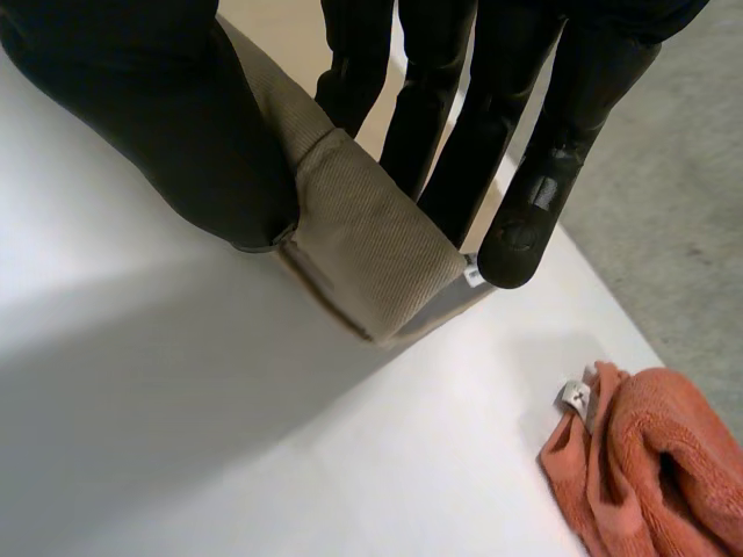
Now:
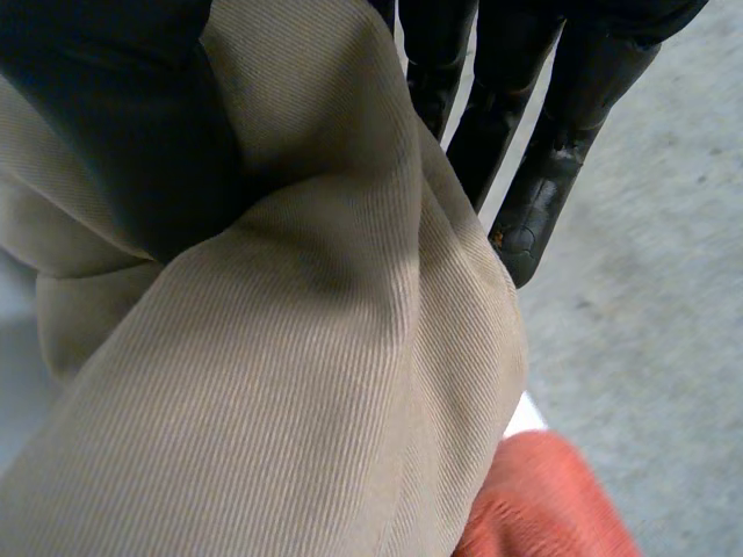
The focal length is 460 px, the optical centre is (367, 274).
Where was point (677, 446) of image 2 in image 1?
out of view
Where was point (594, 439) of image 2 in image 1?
[706, 368]
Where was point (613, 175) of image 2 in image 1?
[722, 132]
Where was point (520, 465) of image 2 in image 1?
[649, 396]
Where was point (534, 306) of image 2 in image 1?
[644, 257]
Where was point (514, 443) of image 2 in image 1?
[642, 379]
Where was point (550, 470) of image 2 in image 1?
[670, 398]
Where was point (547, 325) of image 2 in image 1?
[657, 272]
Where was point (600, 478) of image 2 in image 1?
[713, 401]
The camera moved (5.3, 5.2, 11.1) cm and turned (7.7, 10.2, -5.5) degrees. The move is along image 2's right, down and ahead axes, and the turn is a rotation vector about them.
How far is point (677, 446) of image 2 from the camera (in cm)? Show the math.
In image 1: out of view, so can't triangulate
Depth ≈ 47.0 cm
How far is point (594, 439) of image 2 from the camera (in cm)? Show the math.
In image 1: (706, 368)
Lens distortion: small
Without the rotation = (706, 368) rotated by (-7.7, -10.2, 5.5) degrees = (591, 448)
Shift in y = 448 − 439 = 9 px, too small to triangulate
Depth ≈ 50.3 cm
